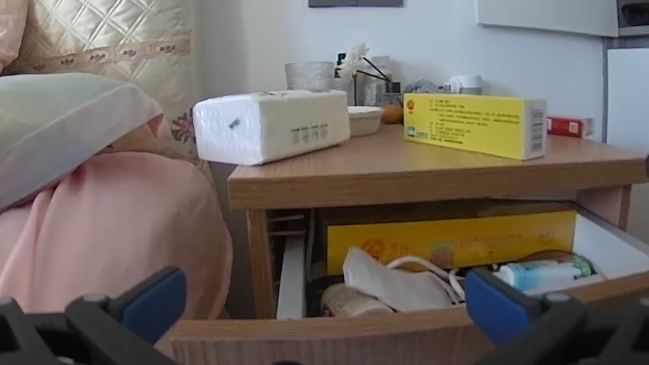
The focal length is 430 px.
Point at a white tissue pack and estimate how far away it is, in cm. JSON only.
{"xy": [273, 127], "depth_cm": 36.5}
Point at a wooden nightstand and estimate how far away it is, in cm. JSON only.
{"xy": [427, 179], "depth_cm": 32.9}
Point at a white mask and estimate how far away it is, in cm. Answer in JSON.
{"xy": [392, 284], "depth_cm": 35.0}
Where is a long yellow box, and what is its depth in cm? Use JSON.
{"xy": [450, 234], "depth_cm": 39.3}
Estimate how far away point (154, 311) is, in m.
0.110
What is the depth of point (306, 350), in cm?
16.7
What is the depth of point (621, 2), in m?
0.735
